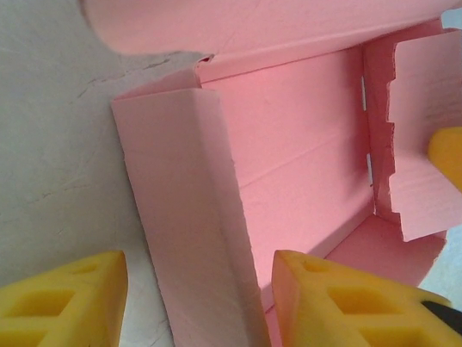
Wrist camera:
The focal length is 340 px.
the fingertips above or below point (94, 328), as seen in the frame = above
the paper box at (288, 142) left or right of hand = right
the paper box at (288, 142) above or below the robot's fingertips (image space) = above
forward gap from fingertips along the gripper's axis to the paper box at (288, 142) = 62 mm
